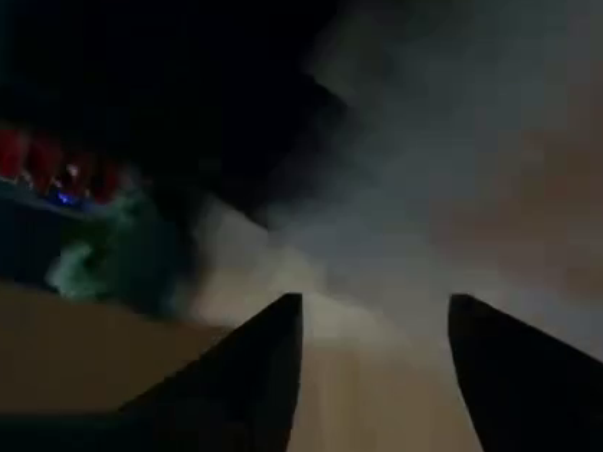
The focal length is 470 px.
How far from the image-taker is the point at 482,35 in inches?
10.22

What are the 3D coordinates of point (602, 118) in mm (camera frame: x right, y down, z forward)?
(125, -45, 183)

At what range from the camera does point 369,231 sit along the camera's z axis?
304 millimetres

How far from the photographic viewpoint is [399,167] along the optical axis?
295 millimetres

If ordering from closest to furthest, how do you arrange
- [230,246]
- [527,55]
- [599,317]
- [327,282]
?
[599,317]
[527,55]
[327,282]
[230,246]

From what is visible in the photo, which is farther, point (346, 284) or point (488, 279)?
point (346, 284)

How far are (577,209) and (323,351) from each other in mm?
186

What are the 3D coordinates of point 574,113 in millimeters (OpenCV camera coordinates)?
(120, -50, 195)

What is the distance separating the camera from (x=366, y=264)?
0.30 meters

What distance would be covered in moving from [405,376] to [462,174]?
112 mm

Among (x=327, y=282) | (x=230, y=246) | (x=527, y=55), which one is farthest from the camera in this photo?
(x=230, y=246)

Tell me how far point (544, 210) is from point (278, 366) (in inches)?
6.66

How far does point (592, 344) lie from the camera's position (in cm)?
16.3

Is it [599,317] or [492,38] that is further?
[492,38]

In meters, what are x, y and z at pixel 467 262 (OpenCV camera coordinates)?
(0.082, 0.018, 0.225)

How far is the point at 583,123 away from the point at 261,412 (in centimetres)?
19.4

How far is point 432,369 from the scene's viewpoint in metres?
0.23

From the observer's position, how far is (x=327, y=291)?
0.33 metres

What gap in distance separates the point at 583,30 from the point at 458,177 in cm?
8.9

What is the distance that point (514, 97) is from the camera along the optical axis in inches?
8.95

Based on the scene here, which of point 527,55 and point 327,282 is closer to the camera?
point 527,55

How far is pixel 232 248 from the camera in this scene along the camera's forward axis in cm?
49.4

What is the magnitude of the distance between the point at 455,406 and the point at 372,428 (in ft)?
0.20
